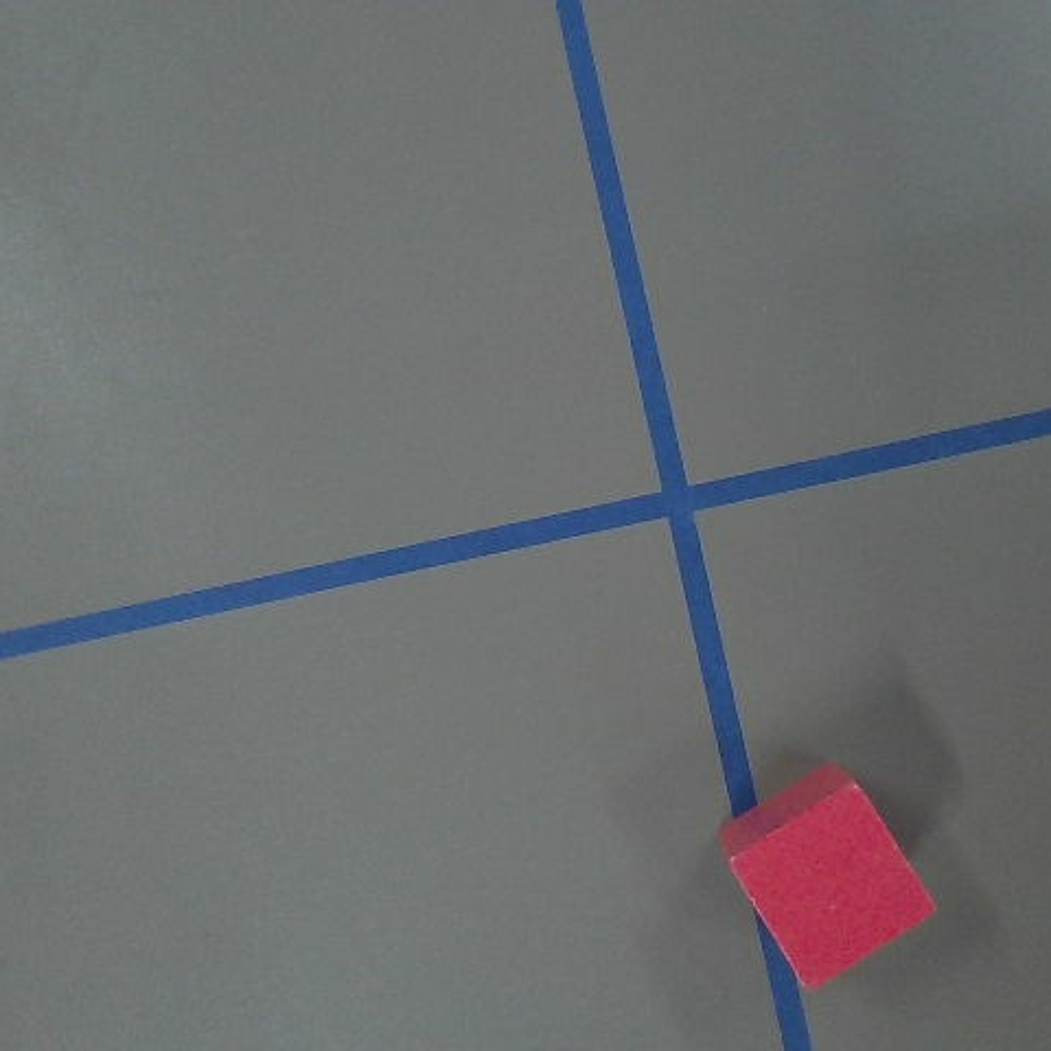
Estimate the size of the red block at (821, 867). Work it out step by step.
True size ≈ 6.1 cm
Opposite edges: (776, 795), (873, 951)
Size in pixels = √((873 − 776)² + (951 − 795)²) = 184 px
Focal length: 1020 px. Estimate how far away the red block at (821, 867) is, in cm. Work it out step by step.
Depth = focal length × true size ÷ size in pixels = 1020 × 6.1 ÷ 184 = 33.8 cm
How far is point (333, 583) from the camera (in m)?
0.393
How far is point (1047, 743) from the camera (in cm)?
38.7
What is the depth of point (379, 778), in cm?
38.8
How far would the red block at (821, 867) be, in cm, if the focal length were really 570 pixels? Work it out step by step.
Depth = focal length × true size ÷ size in pixels = 570 × 6.1 ÷ 184 = 18.9 cm
